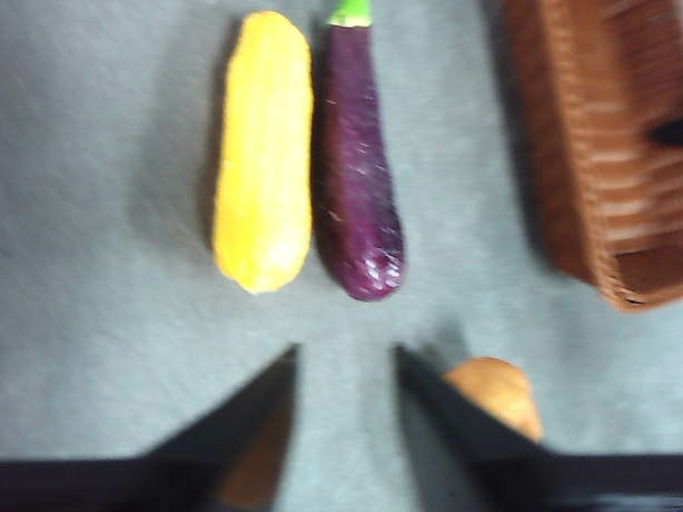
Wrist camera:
sensor-to-potato at pixel <496, 394> distance (inches):
10.0
the basket at pixel <605, 136> depth value (inches):
17.0
Euclidean distance the potato at pixel <496, 394> to the spot at <269, 252> (inches):
5.4
closest between the spot at <675, 395> and the yellow vegetable at pixel <263, 151>:
yellow vegetable at pixel <263, 151>
farther of the spot at <610, 100> and the spot at <433, 392>:
spot at <610, 100>
the spot at <269, 394> depth from viewpoint (inches):
4.0
the spot at <144, 432> camera distance (inches):
8.1
